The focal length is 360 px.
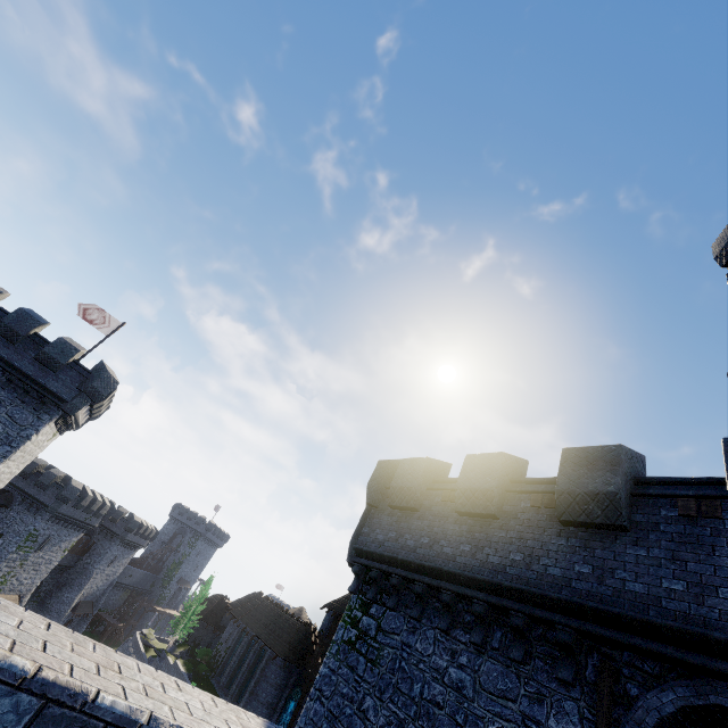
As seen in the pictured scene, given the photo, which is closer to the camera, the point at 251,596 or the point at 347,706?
the point at 347,706

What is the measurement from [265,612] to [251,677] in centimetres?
753

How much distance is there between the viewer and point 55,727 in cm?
209

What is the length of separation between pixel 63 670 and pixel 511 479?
10152 mm

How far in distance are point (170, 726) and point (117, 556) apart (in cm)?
7192

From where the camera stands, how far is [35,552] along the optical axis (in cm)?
3969

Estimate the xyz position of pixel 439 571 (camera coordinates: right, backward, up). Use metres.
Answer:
(2.05, -9.85, -5.62)

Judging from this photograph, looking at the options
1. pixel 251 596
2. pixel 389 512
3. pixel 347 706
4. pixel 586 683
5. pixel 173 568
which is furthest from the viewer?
pixel 173 568

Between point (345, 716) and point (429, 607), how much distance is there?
3.41 meters

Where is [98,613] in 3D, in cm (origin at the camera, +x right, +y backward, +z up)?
(-4346, -5956, -4086)

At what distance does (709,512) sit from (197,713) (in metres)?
8.51

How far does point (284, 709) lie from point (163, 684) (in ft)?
150

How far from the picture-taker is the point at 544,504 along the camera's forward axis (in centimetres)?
900

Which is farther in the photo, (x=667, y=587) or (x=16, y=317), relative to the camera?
(x=16, y=317)

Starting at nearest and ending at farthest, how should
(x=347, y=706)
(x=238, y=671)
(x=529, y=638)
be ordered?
(x=529, y=638) < (x=347, y=706) < (x=238, y=671)

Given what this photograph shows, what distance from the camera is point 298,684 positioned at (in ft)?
121

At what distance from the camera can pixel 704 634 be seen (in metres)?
5.67

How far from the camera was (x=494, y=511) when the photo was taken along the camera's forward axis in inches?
378

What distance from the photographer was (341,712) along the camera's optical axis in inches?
377

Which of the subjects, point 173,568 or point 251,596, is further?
point 173,568

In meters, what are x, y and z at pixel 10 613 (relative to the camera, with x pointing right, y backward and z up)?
(-2.48, -2.55, -1.75)

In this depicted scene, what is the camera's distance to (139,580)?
68812 millimetres

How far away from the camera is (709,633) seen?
18.5 feet
